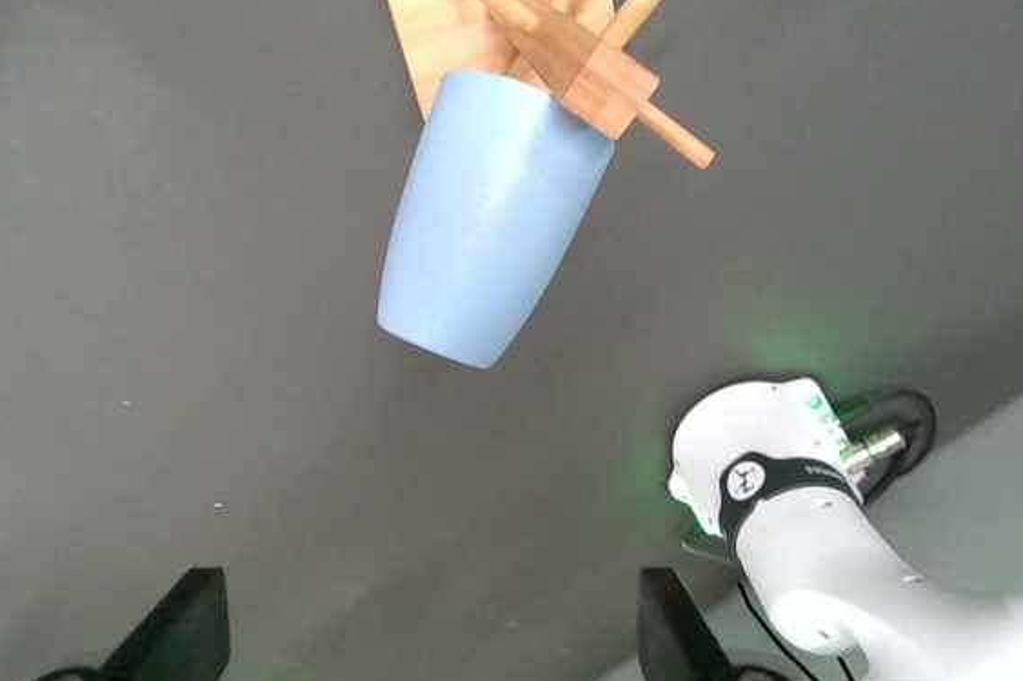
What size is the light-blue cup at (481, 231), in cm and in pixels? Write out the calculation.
Physical span ≈ 10.7 cm
Endpoints: (433, 351), (538, 90)
Span in the image = √((538 − 433)² + (351 − 90)²) = 281 px
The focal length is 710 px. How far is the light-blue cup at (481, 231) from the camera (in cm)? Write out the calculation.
Distance from the camera = focal length × physical span ÷ span in the image = 710 × 10.7 ÷ 281 = 27.0 cm
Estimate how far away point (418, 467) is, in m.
0.74
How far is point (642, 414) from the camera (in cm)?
72.6
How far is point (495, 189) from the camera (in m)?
0.27
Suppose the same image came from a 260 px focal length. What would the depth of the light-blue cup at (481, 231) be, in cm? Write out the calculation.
Distance from the camera = focal length × physical span ÷ span in the image = 260 × 10.7 ÷ 281 = 9.9 cm
